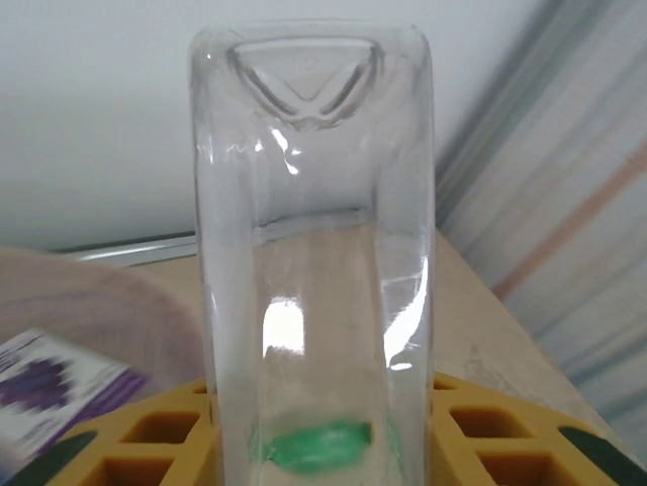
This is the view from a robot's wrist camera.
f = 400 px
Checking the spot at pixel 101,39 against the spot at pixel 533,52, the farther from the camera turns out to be the spot at pixel 533,52.
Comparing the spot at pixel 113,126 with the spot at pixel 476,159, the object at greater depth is the spot at pixel 476,159.
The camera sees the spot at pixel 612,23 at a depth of 65.8cm.
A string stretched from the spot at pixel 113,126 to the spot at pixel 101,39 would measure 11.1cm.
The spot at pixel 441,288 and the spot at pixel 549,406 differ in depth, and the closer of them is the spot at pixel 549,406.
